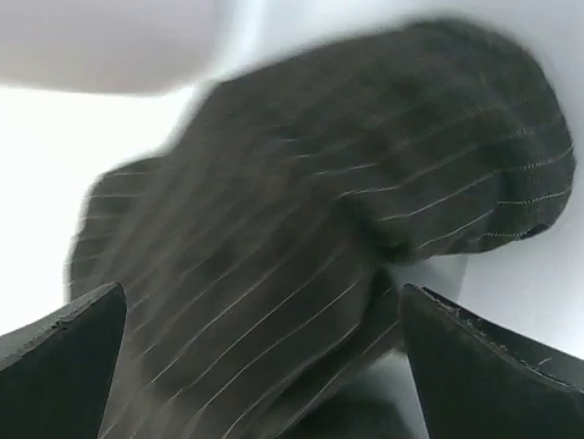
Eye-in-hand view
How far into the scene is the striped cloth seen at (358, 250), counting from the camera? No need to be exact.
18 centimetres
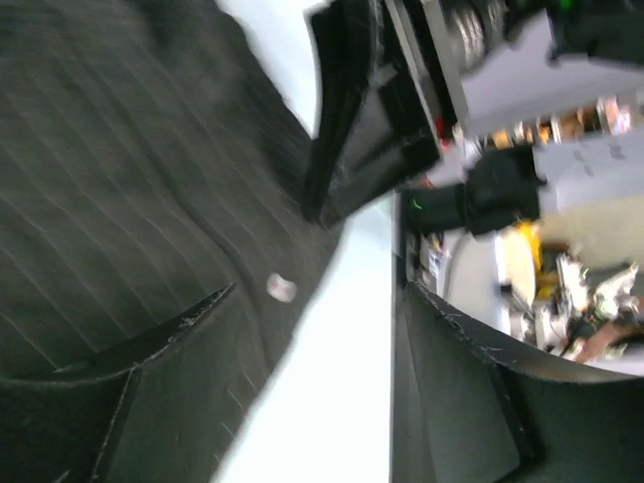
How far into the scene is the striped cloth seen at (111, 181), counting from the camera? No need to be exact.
17 centimetres
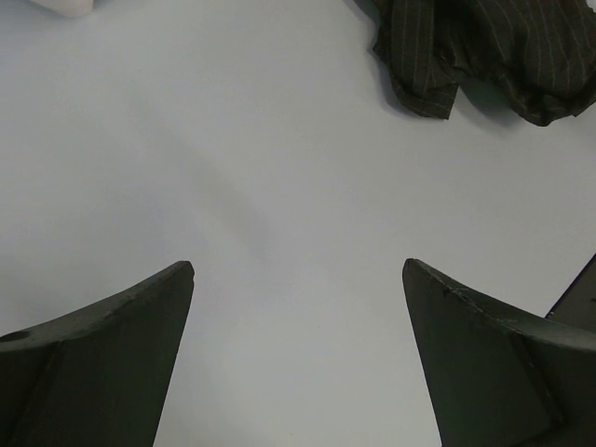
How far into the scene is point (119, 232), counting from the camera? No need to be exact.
29 centimetres
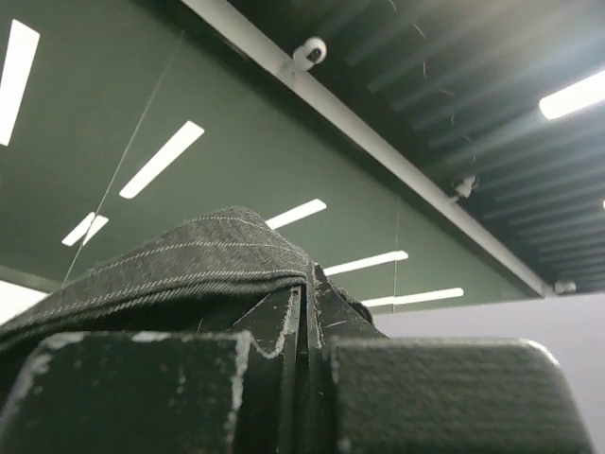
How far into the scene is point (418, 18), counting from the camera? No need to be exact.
188 centimetres
